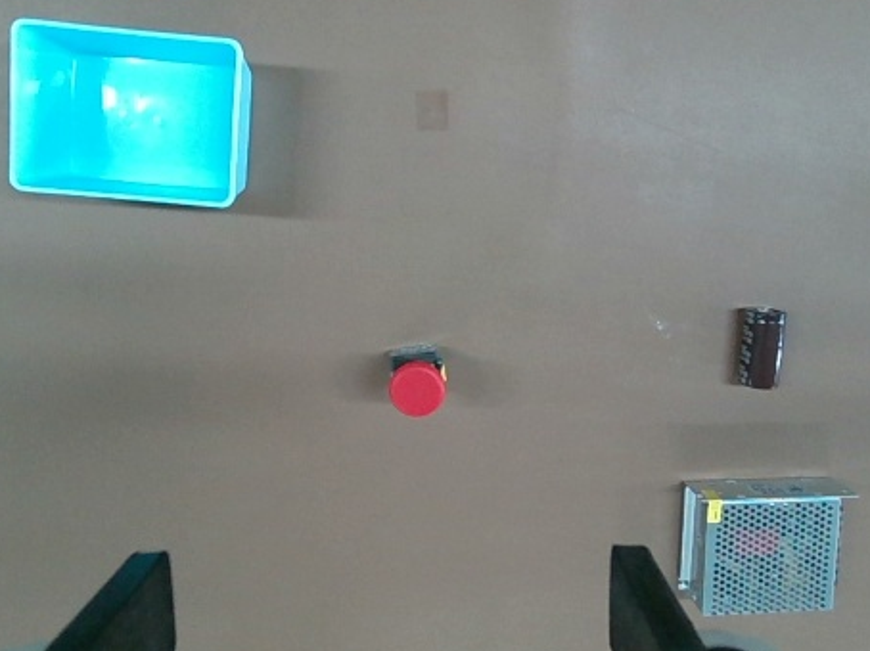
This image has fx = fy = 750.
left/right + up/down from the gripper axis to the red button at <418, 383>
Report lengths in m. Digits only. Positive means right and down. [-0.007, 0.035]
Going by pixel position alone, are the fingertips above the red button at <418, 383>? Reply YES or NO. NO
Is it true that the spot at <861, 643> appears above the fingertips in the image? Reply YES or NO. NO
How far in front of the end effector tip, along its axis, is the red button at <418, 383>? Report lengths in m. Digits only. 0.344
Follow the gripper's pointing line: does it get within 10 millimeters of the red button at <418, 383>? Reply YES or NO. NO
